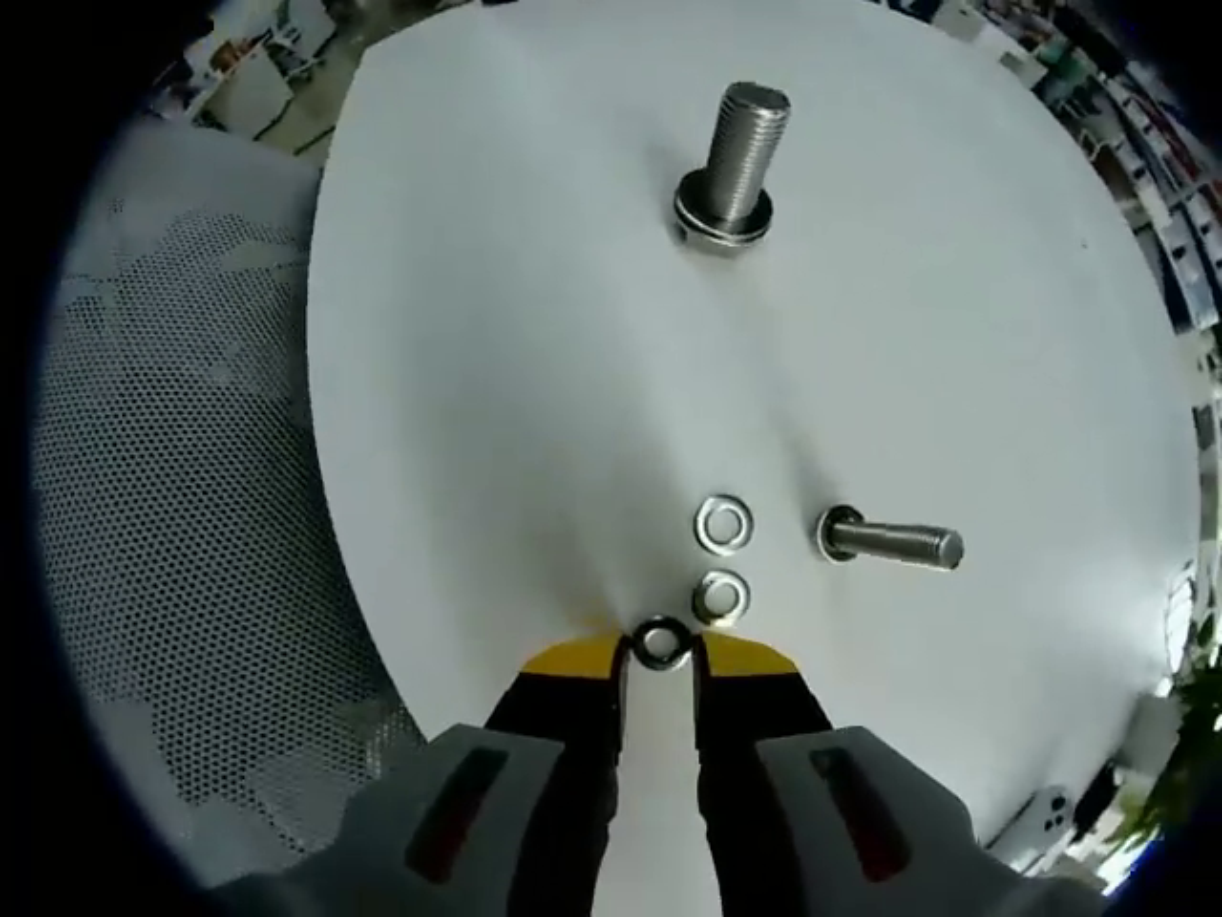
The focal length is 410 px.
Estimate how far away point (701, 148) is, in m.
0.142
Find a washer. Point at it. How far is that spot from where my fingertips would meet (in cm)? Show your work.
Where the fingertips would meet: pixel (674, 624), depth ~ 12.8 cm
Washer: pixel (718, 505), depth ~ 12.5 cm
Forward = object depth - fingertip depth = 12.5 - 12.8 = -0.3 cm
Right of the fingertips ~ 1.3 cm
Down from the fingertips ~ -4.1 cm
Total distance = sqrt(forward**2 + right**2 + down**2) = sqrt((-0.3)**2 + 1.3**2 + (-4.1)**2) = 4.3 cm
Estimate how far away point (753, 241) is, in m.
0.125
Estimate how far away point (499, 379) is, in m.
0.128
